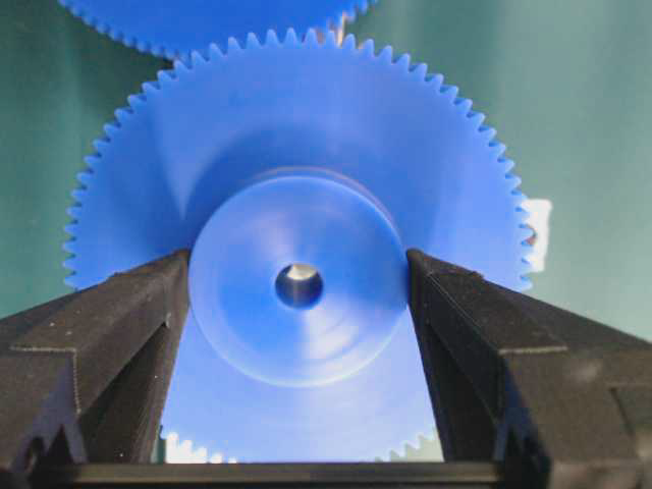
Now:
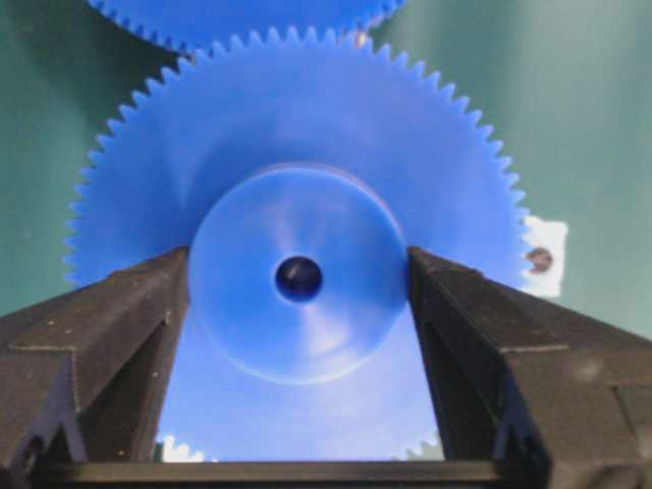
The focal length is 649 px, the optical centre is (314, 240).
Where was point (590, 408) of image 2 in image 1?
on the gripper
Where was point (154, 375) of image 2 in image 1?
moved
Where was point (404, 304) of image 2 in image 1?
moved
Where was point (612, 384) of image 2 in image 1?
on the gripper
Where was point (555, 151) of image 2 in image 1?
hidden
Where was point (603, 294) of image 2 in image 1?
hidden
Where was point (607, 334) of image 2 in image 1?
on the gripper
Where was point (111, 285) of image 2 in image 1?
on the gripper
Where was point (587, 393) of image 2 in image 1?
on the gripper
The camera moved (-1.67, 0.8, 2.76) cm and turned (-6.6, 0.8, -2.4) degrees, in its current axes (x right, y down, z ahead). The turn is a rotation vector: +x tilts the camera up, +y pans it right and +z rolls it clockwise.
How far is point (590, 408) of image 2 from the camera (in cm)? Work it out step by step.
Match in image 1: it moves with the camera, so can't triangulate
Estimated depth: about 8.9 cm
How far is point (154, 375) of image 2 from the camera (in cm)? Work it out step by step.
Match in image 1: it moved, so can't triangulate
Estimated depth: about 14.0 cm
